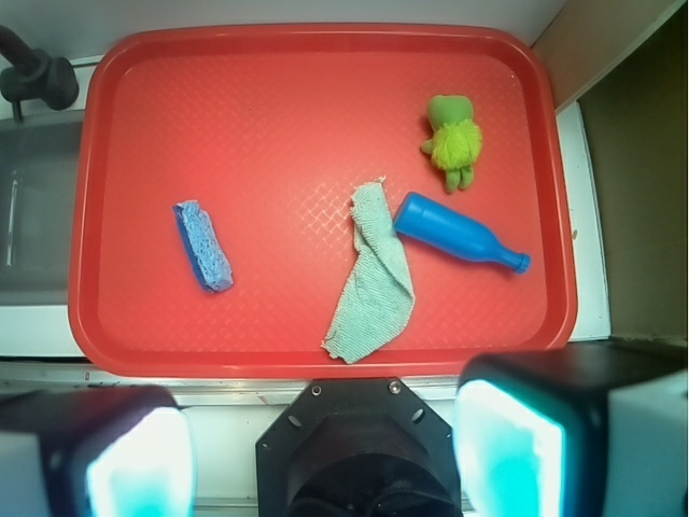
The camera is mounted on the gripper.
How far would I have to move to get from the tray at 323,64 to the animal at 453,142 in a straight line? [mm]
about 135mm
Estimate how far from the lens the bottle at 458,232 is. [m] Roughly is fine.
about 0.27m
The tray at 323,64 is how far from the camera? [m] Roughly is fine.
about 0.31m
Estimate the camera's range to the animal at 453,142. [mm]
about 274mm
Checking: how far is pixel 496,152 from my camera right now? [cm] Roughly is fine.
about 30cm
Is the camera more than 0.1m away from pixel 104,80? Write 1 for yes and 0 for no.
1
